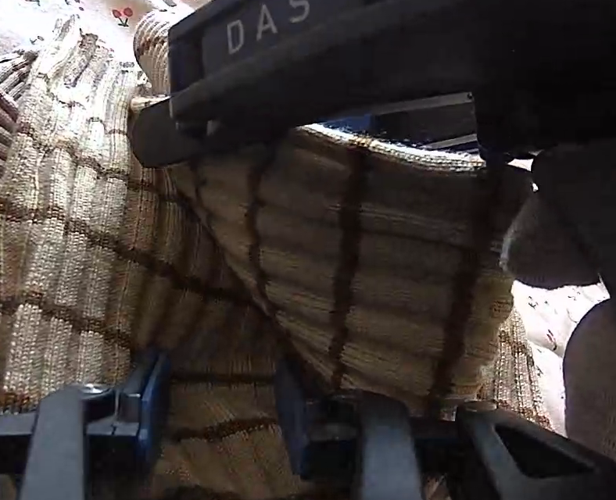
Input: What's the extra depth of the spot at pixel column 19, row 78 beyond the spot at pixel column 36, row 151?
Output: About 35 millimeters
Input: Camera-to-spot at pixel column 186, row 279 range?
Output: About 163 millimeters
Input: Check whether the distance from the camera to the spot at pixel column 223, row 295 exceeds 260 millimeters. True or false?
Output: False
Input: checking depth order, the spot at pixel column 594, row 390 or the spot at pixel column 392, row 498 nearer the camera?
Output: The spot at pixel column 392, row 498
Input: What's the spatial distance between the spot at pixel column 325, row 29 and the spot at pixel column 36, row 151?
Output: About 120 millimeters
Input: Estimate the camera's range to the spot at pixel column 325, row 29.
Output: About 75 millimeters
